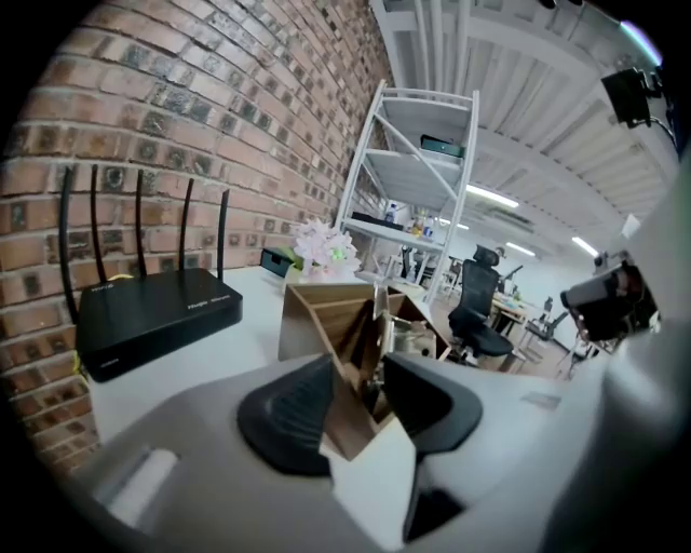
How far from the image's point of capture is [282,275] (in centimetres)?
49.1

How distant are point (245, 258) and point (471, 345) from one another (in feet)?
4.847

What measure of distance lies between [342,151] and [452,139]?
0.839 meters

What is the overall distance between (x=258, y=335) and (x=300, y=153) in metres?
0.601

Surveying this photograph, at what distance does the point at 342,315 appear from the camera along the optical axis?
175 millimetres

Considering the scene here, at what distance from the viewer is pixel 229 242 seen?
0.395 m

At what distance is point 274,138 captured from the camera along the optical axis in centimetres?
38.3

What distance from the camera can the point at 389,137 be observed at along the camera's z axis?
3.525 feet

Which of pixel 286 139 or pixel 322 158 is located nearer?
pixel 286 139

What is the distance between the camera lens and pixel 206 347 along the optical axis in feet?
0.539

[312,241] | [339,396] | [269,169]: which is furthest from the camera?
[269,169]

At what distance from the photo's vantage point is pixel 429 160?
662 millimetres

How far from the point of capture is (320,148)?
56.6 cm

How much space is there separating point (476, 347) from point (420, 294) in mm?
693

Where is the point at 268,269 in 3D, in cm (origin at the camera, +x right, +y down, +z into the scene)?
(-27.8, -1.8, 50.7)

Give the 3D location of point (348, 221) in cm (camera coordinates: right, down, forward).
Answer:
(-1.9, -28.0, 83.6)

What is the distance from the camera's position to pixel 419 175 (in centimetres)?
85.6

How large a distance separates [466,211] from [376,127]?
423.7 cm

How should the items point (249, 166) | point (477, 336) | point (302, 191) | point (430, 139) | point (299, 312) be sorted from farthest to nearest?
point (477, 336) > point (430, 139) > point (302, 191) > point (249, 166) > point (299, 312)

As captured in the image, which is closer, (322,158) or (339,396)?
(339,396)

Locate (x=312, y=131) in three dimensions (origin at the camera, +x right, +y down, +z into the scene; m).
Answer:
(-0.149, -0.546, 0.490)

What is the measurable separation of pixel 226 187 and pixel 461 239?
5497 millimetres
